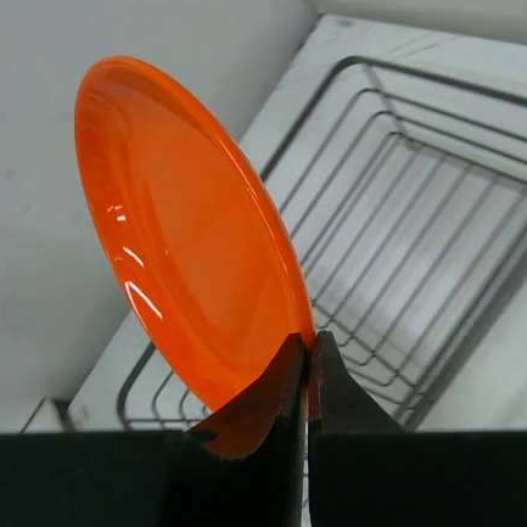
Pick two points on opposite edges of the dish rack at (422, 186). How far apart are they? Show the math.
Real span ~ 25.5 cm
Edge pixels: (291, 126), (516, 288)
Span in pixels = sqrt((516 - 291)**2 + (288 - 126)**2) = 277 px
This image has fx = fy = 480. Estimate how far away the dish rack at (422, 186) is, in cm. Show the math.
Depth = focal length * real span / span in pixels = 480 * 25.5 / 277 = 44.2 cm
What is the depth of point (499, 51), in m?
0.480
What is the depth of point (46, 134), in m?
0.585
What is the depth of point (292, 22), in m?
0.708
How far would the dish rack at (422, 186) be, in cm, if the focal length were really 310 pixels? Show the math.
Depth = focal length * real span / span in pixels = 310 * 25.5 / 277 = 28.5 cm
